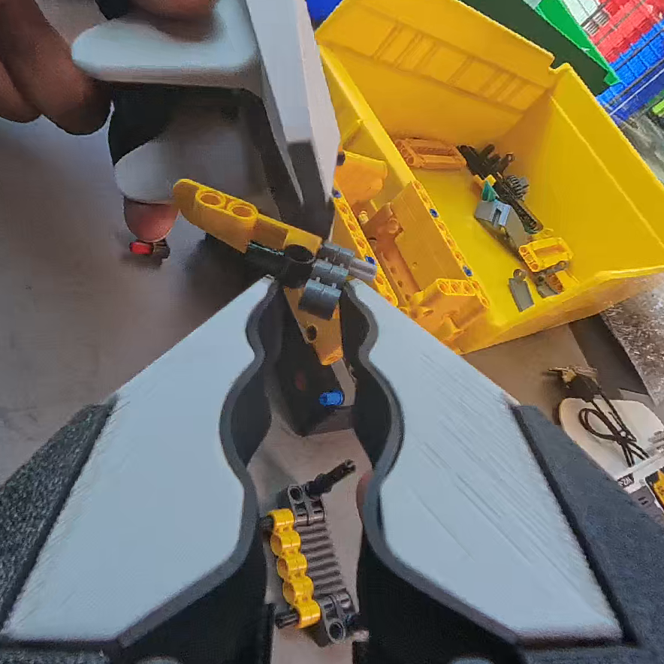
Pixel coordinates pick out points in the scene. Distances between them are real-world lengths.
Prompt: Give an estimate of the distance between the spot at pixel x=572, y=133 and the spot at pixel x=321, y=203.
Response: ~47.3 cm

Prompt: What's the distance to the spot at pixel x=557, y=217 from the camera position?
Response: ~55.2 cm

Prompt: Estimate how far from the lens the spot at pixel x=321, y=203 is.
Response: ~14.3 cm

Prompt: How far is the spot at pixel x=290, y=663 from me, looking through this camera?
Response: ~19.5 cm

